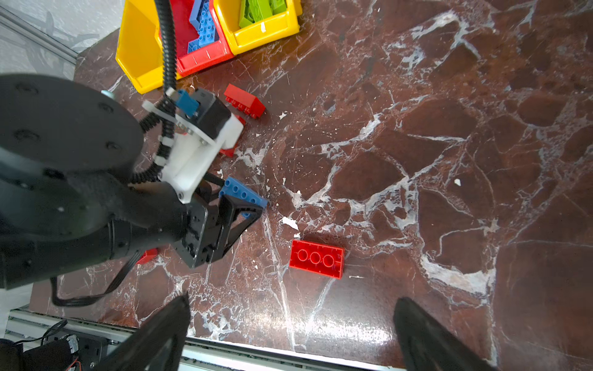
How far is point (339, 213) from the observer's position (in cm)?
27.2

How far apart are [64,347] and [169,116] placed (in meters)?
0.522

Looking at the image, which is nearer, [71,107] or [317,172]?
[71,107]

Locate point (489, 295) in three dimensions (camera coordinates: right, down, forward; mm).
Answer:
(197, 99, 204)

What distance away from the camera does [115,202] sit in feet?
0.371

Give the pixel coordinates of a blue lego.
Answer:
[243, 193]

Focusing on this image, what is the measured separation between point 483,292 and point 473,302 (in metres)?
0.013

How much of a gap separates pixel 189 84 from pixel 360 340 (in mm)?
501

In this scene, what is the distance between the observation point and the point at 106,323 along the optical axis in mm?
404

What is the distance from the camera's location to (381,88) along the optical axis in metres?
0.281

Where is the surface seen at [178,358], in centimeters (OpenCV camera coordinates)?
(-4.6, 6.6, 8.6)

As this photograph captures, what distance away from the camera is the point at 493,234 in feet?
0.694

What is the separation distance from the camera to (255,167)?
334 mm

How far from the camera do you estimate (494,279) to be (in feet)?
0.673

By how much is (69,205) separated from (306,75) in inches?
12.37

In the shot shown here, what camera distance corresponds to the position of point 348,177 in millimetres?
277

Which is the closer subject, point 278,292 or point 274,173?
point 278,292

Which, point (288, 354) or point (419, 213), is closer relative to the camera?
point (419, 213)
